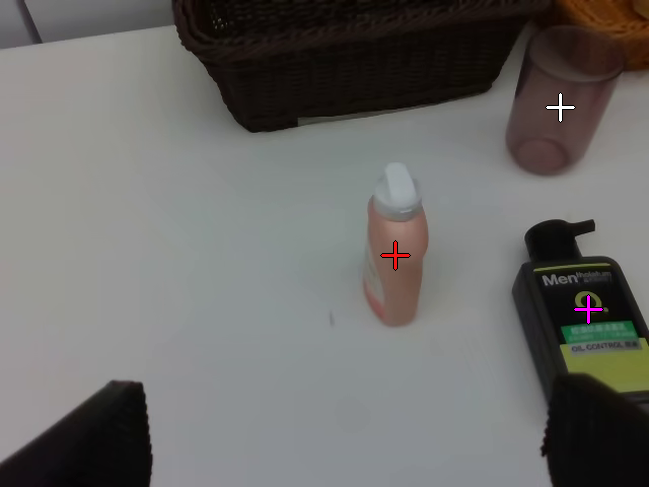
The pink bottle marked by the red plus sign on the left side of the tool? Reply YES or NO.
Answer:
NO
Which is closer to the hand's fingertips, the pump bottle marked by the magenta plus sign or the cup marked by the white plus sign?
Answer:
Considering the pump bottle marked by the magenta plus sign and the cup marked by the white plus sign, the one nearest the gripper tips turns out to be the pump bottle.
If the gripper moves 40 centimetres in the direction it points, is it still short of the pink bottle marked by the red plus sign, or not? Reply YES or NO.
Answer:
NO
